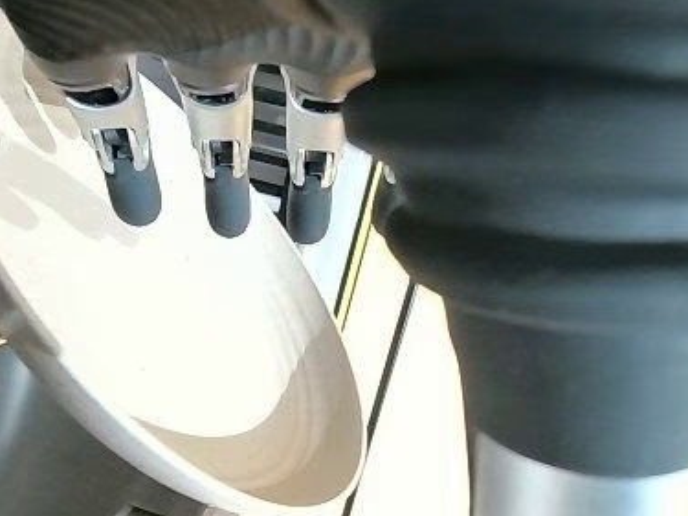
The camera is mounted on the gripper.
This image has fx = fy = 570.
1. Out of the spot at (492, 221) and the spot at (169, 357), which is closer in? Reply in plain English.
The nearer to the camera, of the spot at (492, 221) and the spot at (169, 357), is the spot at (492, 221).
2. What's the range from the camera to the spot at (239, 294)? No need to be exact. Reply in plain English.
Looking through the camera, the spot at (239, 294) is about 30 cm away.
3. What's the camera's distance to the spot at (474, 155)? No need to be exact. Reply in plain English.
The depth of the spot at (474, 155) is 6 cm.
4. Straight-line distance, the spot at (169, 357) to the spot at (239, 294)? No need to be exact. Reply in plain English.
As the crow flies, the spot at (169, 357) to the spot at (239, 294) is 7 cm.
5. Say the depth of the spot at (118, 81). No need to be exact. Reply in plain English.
The spot at (118, 81) has a depth from the camera of 13 cm.
